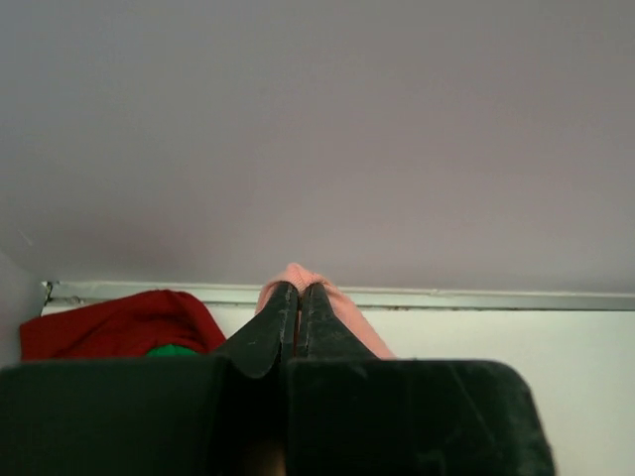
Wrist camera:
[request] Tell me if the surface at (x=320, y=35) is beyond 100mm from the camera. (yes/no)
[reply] yes
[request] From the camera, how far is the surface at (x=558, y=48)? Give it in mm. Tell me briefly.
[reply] Roughly 285mm from the viewpoint.
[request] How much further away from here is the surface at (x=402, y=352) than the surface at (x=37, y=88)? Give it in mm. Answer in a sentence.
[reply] It's 276mm deeper.
